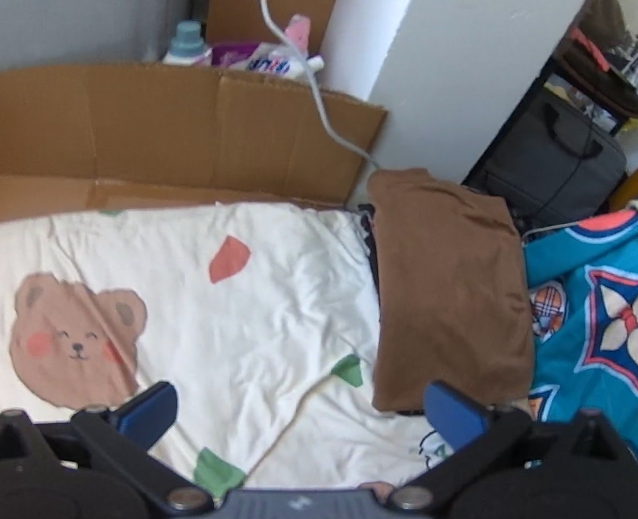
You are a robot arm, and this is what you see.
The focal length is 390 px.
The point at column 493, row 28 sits 40.6 centimetres from the camera.
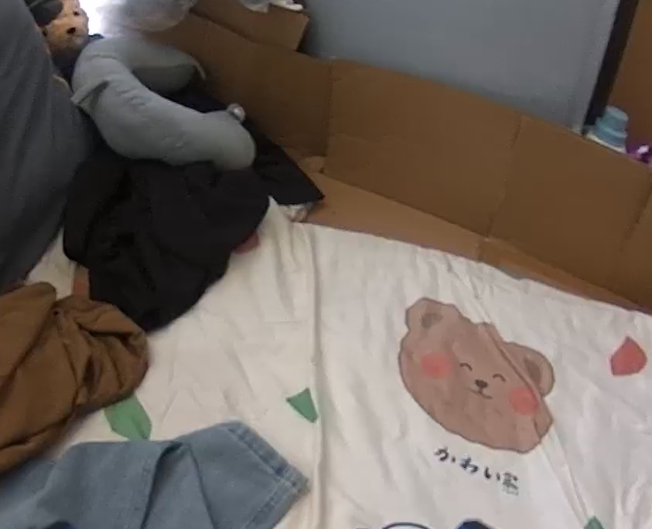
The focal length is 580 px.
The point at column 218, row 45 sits 87.3 centimetres from the camera.
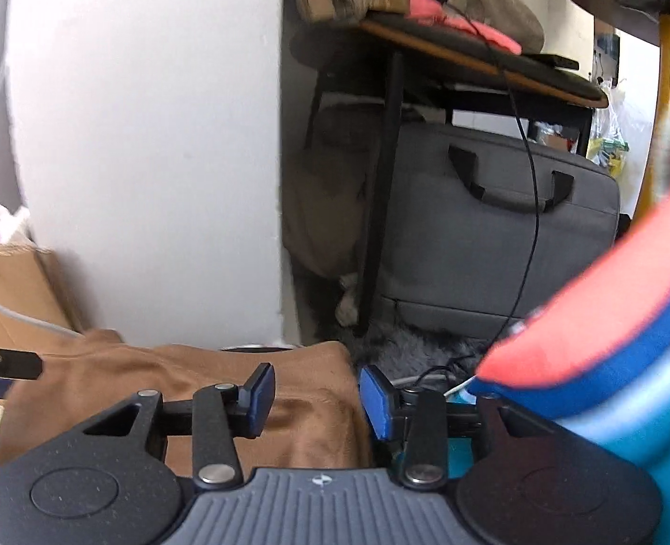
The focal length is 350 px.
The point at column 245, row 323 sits 30.1 centimetres from the camera.
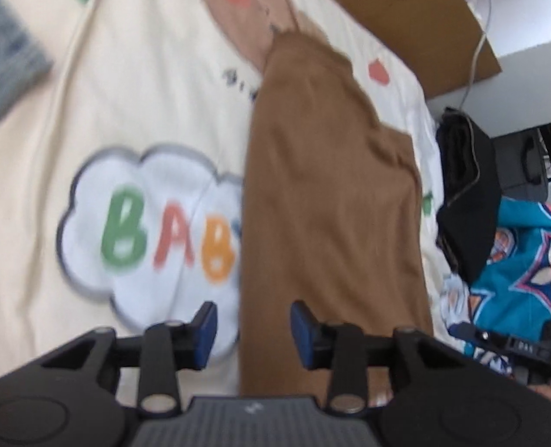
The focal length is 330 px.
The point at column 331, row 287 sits 26.9 centimetres from the camera.
